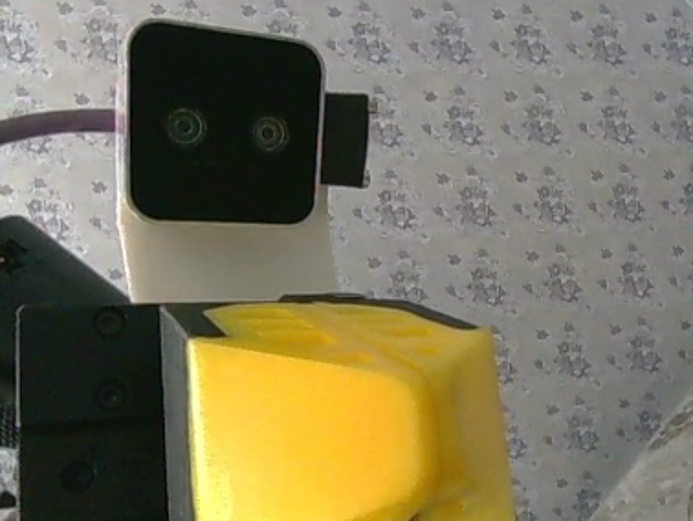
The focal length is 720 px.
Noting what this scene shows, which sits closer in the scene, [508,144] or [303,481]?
[303,481]

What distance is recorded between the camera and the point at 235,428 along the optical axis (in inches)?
3.88

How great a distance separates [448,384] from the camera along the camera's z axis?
0.300ft

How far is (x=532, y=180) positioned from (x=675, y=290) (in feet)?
0.69

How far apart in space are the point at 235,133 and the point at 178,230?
0.03 meters

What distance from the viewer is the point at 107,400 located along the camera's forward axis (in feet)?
0.49

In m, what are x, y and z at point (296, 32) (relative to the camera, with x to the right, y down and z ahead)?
(-0.050, -0.234, 0.766)

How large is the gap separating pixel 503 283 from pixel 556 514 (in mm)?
273

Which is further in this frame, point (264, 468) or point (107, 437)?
point (107, 437)

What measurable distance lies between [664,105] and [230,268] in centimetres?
74.1

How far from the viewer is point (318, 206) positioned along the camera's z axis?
0.18m

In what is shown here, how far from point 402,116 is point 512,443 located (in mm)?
377

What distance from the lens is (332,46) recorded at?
76.7 centimetres

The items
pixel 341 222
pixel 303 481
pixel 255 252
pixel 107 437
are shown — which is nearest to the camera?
pixel 303 481

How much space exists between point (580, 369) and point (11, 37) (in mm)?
675

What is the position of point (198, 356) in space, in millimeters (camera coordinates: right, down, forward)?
(-21, 14, 104)

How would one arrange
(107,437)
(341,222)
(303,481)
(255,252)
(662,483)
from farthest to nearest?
(341,222) → (662,483) → (255,252) → (107,437) → (303,481)

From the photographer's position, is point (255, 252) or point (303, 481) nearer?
point (303, 481)

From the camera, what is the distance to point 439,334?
0.379ft

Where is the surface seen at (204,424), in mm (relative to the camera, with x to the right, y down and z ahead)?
(-20, 23, 102)

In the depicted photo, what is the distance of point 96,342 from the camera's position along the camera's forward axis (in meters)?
0.15

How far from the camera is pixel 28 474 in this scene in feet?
0.47

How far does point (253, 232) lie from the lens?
17.6cm
